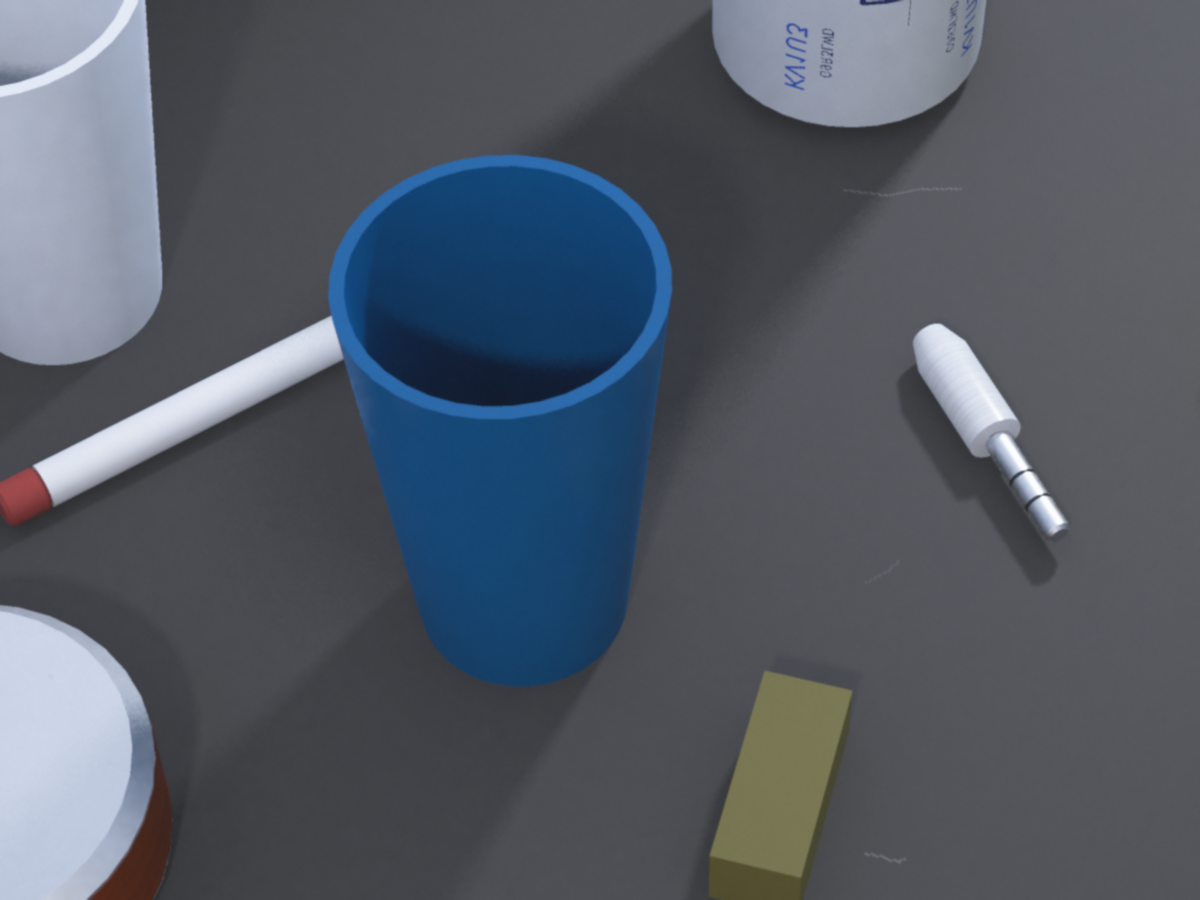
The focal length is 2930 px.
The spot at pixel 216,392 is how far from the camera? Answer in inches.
26.8 inches
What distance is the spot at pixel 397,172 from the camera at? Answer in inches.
28.9 inches
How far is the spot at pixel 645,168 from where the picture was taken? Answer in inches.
28.9 inches
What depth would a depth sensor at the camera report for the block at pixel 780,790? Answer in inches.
23.9 inches
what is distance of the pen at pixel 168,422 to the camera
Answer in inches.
26.6 inches
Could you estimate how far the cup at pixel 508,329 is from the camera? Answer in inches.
24.5 inches
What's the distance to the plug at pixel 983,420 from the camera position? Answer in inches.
26.3 inches
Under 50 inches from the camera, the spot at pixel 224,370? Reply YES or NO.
YES
